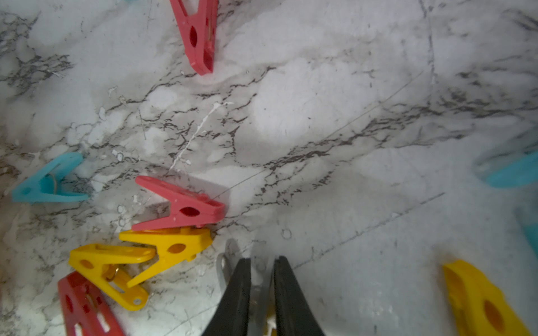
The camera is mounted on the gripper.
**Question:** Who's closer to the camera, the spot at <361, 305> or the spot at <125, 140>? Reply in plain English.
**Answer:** The spot at <361, 305> is nearer.

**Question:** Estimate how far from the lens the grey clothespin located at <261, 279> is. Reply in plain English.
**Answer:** 10.2 cm, roughly.

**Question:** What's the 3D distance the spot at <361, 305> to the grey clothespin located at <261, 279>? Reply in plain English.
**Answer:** 5.0 cm

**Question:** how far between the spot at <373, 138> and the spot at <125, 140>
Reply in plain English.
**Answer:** Roughly 14.8 cm.

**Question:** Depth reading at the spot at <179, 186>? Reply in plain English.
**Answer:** Its depth is about 11.5 cm.

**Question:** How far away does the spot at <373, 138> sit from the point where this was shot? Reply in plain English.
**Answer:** It's 9.3 cm away.

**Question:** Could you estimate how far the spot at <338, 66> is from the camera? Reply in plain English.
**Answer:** Roughly 9.8 cm.

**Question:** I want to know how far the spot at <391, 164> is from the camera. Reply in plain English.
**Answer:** The spot at <391, 164> sits about 9.1 cm away.

